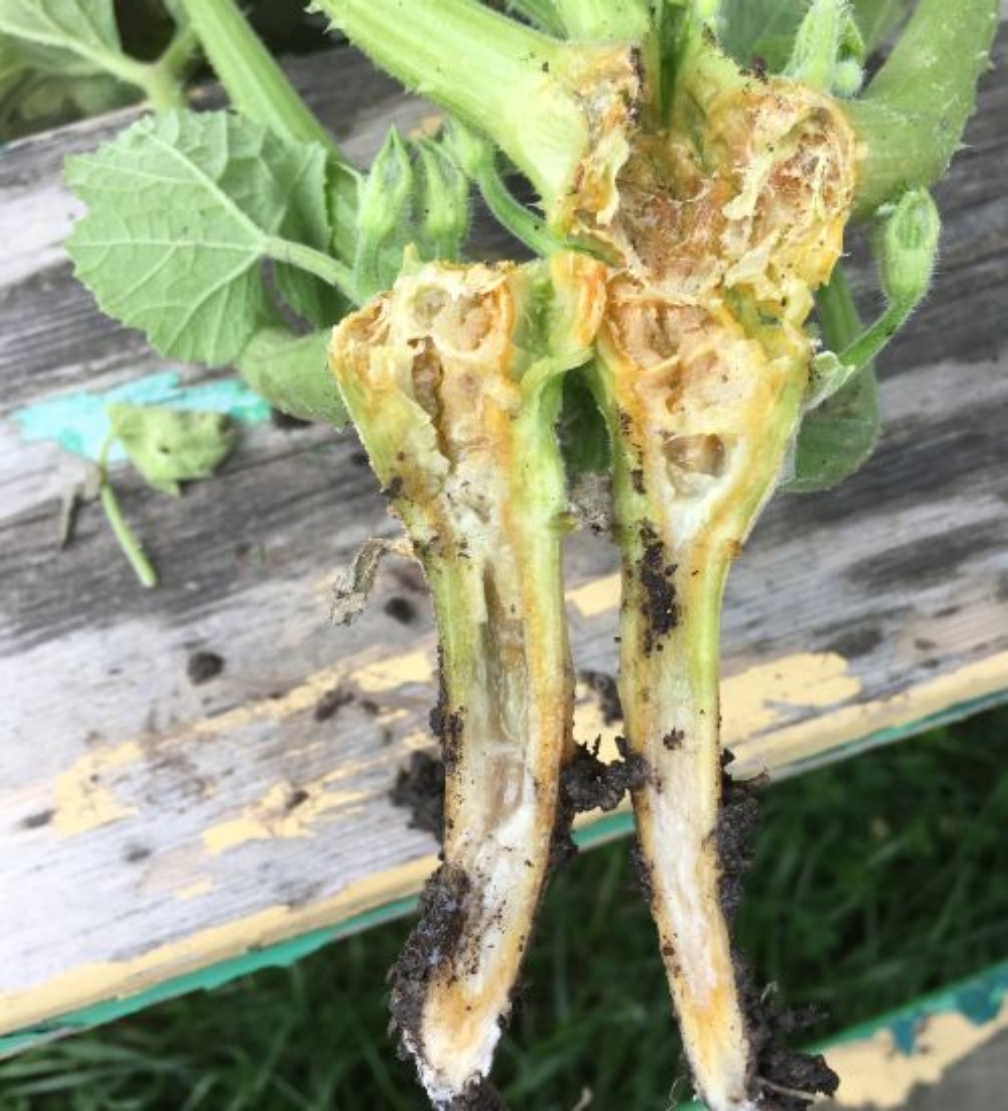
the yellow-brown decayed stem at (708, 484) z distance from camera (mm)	438
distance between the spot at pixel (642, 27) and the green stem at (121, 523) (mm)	185
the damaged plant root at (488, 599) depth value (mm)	444
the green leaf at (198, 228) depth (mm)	505
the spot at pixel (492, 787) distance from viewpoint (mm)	440
